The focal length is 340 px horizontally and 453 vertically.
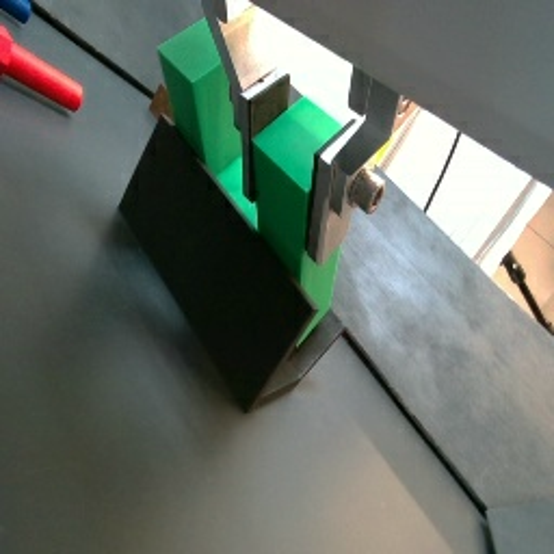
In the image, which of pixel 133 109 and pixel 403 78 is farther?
pixel 133 109

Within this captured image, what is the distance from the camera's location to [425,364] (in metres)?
0.361

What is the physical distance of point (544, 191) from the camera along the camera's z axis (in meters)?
0.448

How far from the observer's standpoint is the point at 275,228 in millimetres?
145

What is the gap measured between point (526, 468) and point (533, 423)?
0.041 metres

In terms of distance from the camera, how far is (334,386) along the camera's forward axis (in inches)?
10.04

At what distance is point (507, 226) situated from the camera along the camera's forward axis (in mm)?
456

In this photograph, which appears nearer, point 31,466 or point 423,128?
point 31,466

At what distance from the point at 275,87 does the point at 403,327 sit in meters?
0.304

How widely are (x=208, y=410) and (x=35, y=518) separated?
0.069 metres

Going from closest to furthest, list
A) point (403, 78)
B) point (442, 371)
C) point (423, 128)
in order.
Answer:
point (403, 78)
point (442, 371)
point (423, 128)

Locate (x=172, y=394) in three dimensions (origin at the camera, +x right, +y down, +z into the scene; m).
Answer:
(-0.037, 0.033, 0.128)

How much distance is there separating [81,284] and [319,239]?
0.093 metres

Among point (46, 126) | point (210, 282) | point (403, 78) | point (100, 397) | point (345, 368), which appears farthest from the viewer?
point (345, 368)

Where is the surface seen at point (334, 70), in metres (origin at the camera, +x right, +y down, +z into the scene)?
(0.111, -0.272, 0.585)

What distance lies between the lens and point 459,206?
0.503 metres

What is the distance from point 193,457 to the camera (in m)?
0.116

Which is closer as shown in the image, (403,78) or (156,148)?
(403,78)

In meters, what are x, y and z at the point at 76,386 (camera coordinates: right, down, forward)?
(-0.059, 0.024, 0.102)

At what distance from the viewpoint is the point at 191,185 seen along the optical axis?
17.3 cm

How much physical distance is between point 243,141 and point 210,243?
0.152 ft

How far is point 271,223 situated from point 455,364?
31.0 cm

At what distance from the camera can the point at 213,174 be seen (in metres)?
0.170
